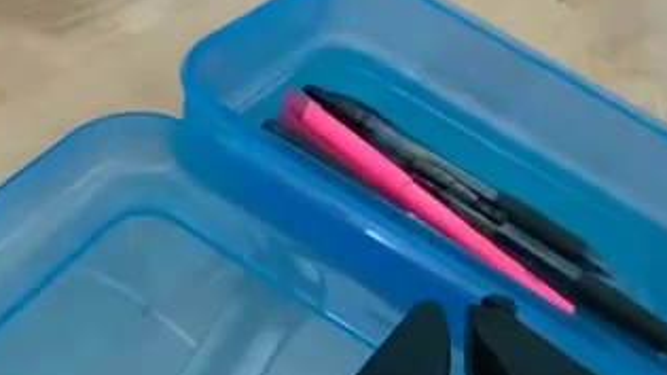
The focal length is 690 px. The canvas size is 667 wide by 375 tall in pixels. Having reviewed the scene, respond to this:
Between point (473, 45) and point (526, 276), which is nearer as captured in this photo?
point (526, 276)

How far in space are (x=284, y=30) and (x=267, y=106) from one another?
0.112 ft

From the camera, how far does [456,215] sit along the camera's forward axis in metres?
0.26

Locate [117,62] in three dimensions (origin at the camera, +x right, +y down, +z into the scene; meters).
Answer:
(-0.089, -0.052, 0.293)

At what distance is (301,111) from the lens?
278 millimetres

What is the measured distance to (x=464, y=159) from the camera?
0.30 m

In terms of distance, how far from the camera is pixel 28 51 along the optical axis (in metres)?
0.28

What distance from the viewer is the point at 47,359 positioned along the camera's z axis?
0.19 m

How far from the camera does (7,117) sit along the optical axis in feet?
0.83

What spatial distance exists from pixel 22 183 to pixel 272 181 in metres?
0.07

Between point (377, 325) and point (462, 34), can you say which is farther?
point (462, 34)

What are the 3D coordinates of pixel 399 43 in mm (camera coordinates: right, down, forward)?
(32, -70, 333)

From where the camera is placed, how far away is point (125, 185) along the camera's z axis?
225 mm

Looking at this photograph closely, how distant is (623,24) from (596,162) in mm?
207

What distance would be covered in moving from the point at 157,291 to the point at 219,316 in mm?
20

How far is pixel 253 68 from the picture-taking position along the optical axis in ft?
0.93

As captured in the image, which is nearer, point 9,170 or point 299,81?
point 9,170
